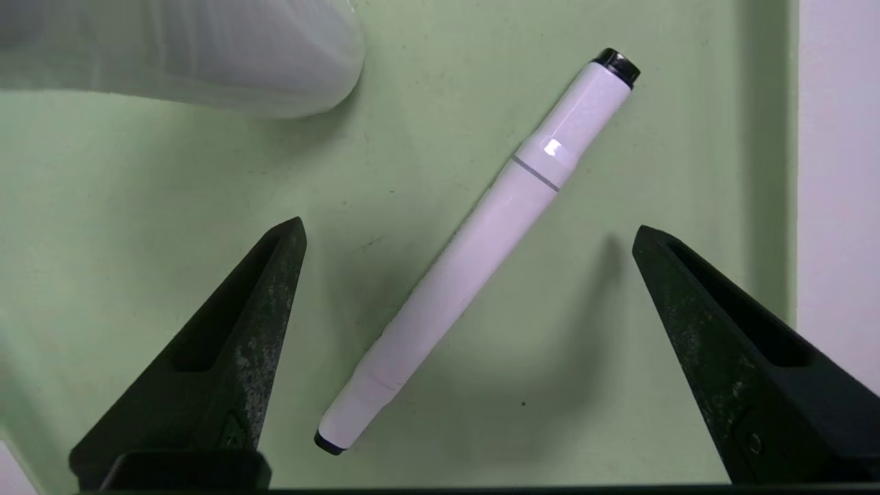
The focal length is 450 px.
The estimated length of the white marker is 6 inches.
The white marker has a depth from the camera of 5 inches.
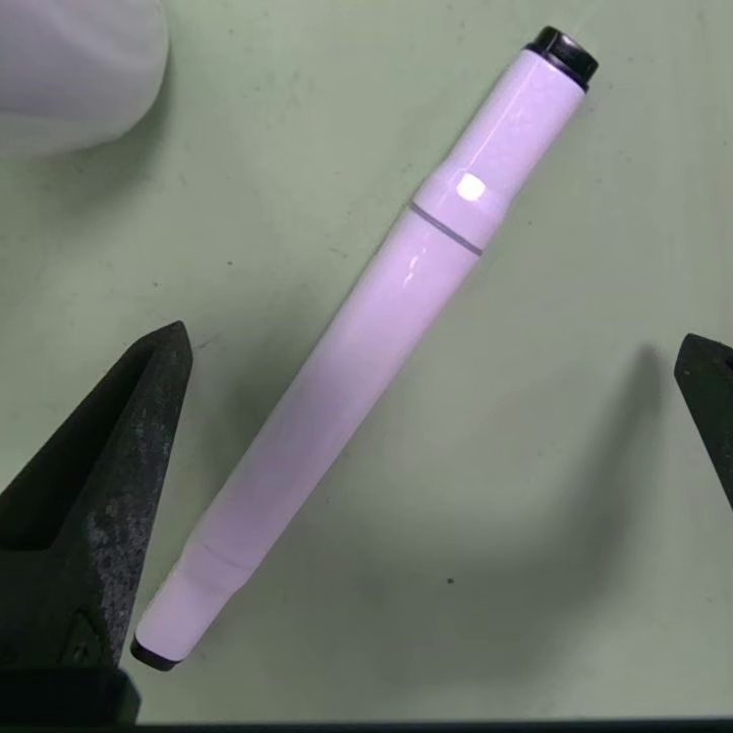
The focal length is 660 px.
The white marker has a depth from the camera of 5 inches.
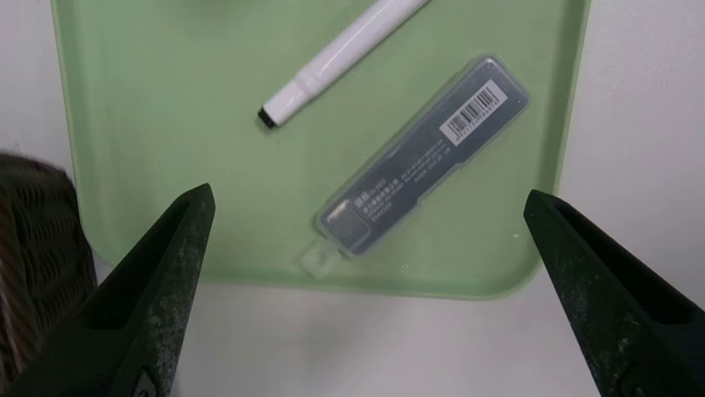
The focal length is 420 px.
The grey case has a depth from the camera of 9 inches.
